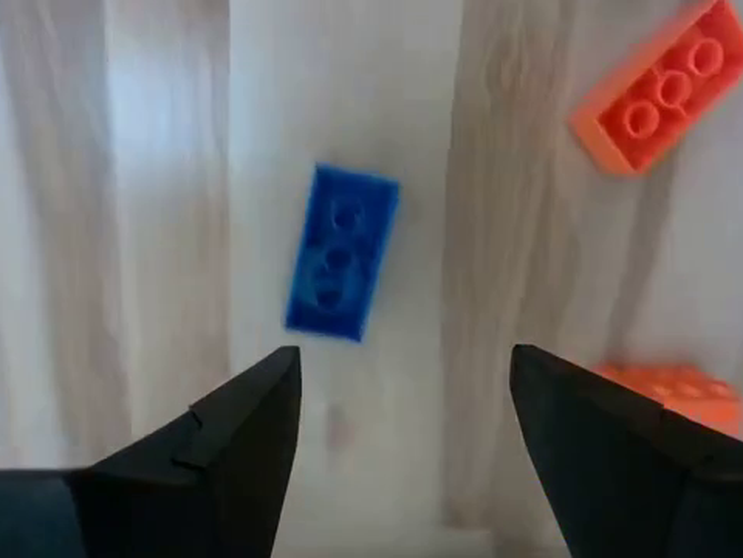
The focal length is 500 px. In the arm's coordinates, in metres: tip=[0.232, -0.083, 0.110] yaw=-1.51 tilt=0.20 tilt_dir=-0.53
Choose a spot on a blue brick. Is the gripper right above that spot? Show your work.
Blue brick: pixel (342, 251)
Where the gripper would land: (360, 293)
Error right in the image ≈ -0.006 m
Error up in the image ≈ 0.016 m
Image right, in the arm's axes = (cos(yaw), sin(yaw)) = (cos(-1.51), sin(-1.51)) = (0.061, -0.998)
Image up, in the arm's axes = (-sin(yaw), cos(yaw)) = (0.998, 0.061)
Move = error right × image right + error up × image up = -0.006 × (0.061, -0.998) + 0.016 × (0.998, 0.061) = (0.016, 0.007) m
Goal = tip + move = (0.232, -0.083) + (0.016, 0.007) = (0.248, -0.076) m
Length of the move = √(0.016² + 0.007²) = 0.017 m
Lined up (within 0.02 m)? 0.017 < 0.02, so yes
